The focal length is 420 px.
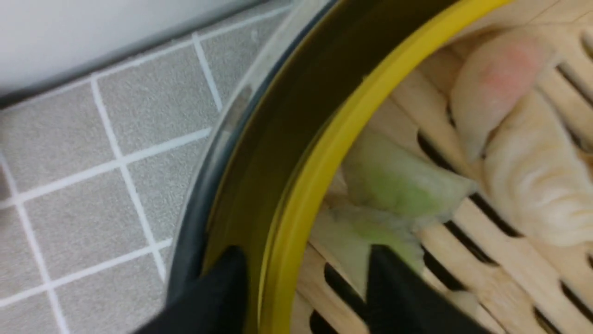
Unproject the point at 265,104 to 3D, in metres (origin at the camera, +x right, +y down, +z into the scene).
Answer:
(-0.008, -0.017, 0.106)

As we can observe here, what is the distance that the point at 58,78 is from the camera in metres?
0.175

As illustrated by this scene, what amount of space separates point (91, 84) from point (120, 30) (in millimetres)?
25

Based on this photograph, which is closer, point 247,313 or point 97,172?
point 247,313

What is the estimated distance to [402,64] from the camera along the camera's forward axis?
87mm

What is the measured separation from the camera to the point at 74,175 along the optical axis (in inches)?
6.75

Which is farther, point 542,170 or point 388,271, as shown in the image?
point 542,170

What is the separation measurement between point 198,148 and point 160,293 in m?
0.062

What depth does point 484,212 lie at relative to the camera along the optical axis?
0.577ft

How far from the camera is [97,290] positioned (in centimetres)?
17.1

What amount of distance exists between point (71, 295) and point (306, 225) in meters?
0.128

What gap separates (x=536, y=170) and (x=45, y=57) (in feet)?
0.668

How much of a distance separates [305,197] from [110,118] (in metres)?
0.117

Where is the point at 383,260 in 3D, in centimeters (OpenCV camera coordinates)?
(2.1, 2.2, 10.4)

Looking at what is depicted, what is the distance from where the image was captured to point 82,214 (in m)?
0.171

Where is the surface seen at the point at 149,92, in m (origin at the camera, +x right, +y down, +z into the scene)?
(-0.062, -0.033, 0.173)

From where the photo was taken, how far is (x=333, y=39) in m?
0.107

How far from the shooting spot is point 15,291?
17.0 cm

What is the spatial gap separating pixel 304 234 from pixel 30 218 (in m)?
0.135

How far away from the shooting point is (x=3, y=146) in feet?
0.560

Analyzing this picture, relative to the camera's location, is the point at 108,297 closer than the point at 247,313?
No
